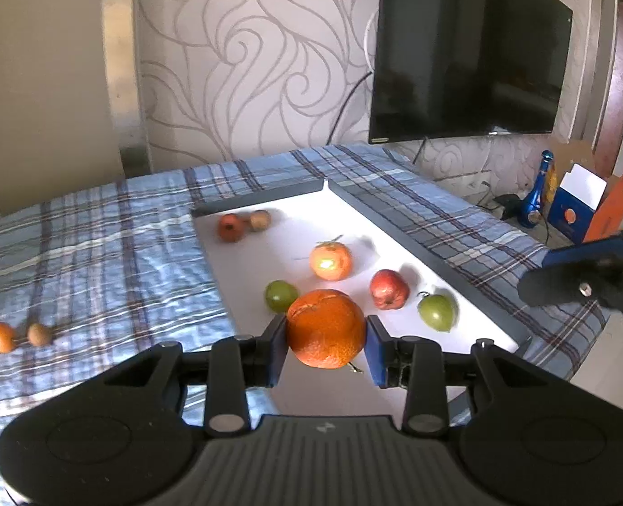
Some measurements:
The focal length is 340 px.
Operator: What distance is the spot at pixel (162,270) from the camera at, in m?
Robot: 0.331
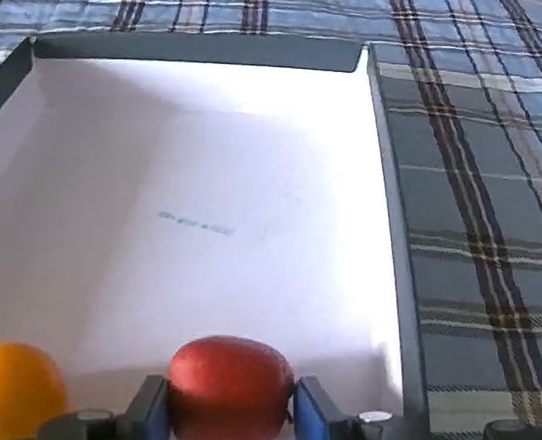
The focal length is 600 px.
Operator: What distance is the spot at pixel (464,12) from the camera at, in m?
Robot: 0.401
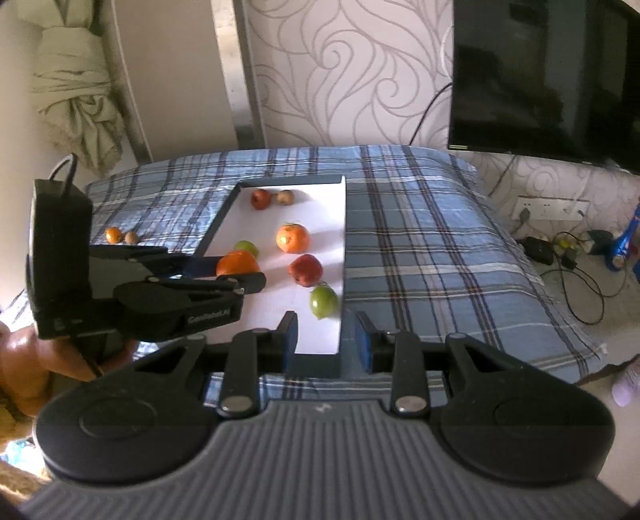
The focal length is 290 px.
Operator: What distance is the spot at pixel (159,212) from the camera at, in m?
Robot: 0.503
